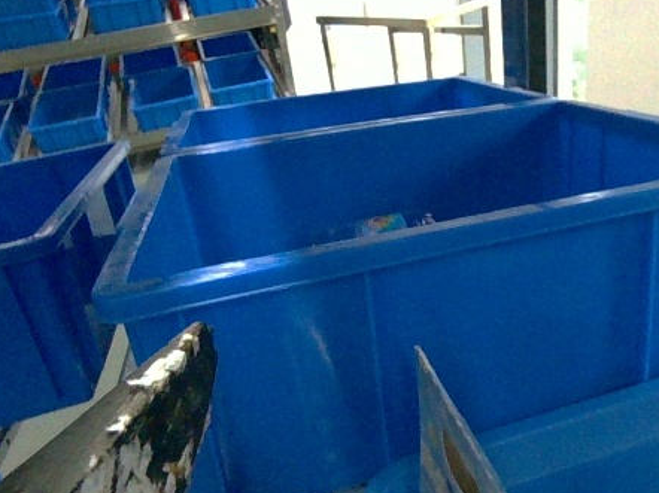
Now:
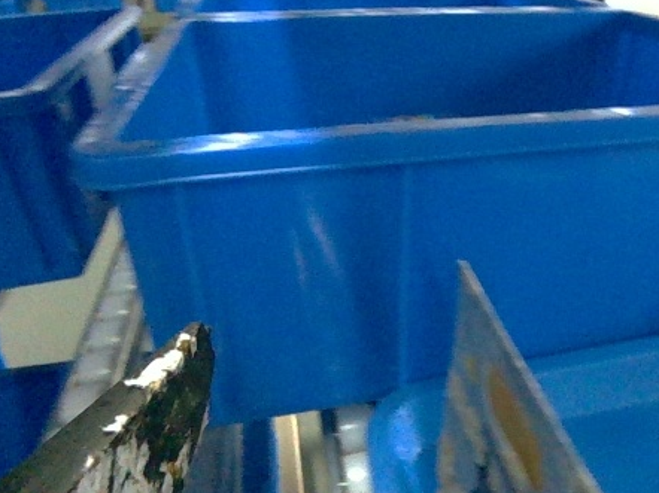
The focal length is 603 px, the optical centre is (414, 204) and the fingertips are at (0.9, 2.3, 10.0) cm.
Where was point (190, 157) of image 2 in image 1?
[188, 288]
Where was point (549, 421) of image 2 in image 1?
[482, 465]
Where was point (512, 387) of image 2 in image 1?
[458, 444]
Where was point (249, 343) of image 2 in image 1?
[253, 442]
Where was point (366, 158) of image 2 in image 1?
[339, 270]
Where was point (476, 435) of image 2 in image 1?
[443, 492]
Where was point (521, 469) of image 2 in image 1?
out of view
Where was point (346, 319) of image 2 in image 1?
[337, 412]
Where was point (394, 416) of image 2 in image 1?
[384, 492]
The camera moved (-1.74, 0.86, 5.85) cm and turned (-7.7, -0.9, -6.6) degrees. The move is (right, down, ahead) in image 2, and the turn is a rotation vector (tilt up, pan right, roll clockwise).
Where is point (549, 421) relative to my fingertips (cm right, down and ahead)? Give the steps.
In image 1: (482, 465)
Lens distortion: small
Corrected for the turn = (482, 465) rotated by (7.7, 0.9, 6.6) degrees = (464, 380)
Shift in x = 464 - 549 = -85 px
Pixels from centre = 464 - 414 = 50 px
Depth = (focal length * move right - pixels from centre * move ahead) / shift = (603 * (-1.74) - 50 * 5.85) / (-85) = (-1049.22 - 292.5) / (-85) = -1341.72 / (-85) = 15.8 cm
Right of the camera = (x - centre x) * depth / focal length = (549 - 414) * 15.8 / 603 = 3.5 cm
Down from the camera = (y - centre y) * depth / focal length = (421 - 204) * 15.8 / 603 = 5.7 cm
Offset = (right, down, depth) - fingertips = (3.5, 5.7, 15.8) - (0.9, 2.3, 10.0) = (2.6, 3.4, 5.8) cm
If I closed now, would that point be between the fingertips? no
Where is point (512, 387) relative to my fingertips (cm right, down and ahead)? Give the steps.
In image 1: (458, 444)
Lens distortion: small
Corrected for the turn = (458, 444) rotated by (7.7, 0.9, 6.6) degrees = (443, 358)
Shift in x = 443 - 512 = -69 px
Pixels from centre = 443 - 414 = 29 px
Depth = (focal length * move right - pixels from centre * move ahead) / shift = (603 * (-1.74) - 29 * 5.85) / (-69) = (-1049.22 - 169.65) / (-69) = -1218.87 / (-69) = 17.7 cm
Right of the camera = (x - centre x) * depth / focal length = (512 - 414) * 17.7 / 603 = 2.9 cm
Down from the camera = (y - centre y) * depth / focal length = (387 - 204) * 17.7 / 603 = 5.4 cm
Offset = (right, down, depth) - fingertips = (2.9, 5.4, 17.7) - (0.9, 2.3, 10.0) = (2.0, 3.1, 7.7) cm
If I closed now, would that point be between the fingertips? no
